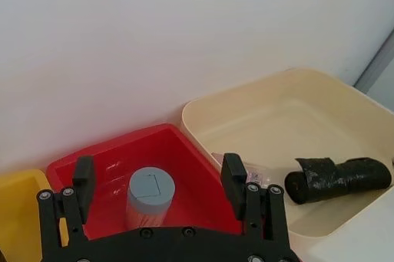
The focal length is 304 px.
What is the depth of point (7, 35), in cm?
25.5
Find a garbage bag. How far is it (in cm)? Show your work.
Position in the image: (338, 178)
Endpoints: (284, 182), (391, 177)
Size in pixels = sqrt((391 - 284)^2 + (182 - 177)^2) = 107 px
Actual size: about 16.3 cm
Distance = focal length * actual size / size in pixels = 304 * 16.3 / 107 = 46.3 cm
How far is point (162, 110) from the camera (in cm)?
44.9
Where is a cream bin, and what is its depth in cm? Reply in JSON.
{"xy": [270, 114], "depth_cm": 60.9}
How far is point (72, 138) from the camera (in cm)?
37.8
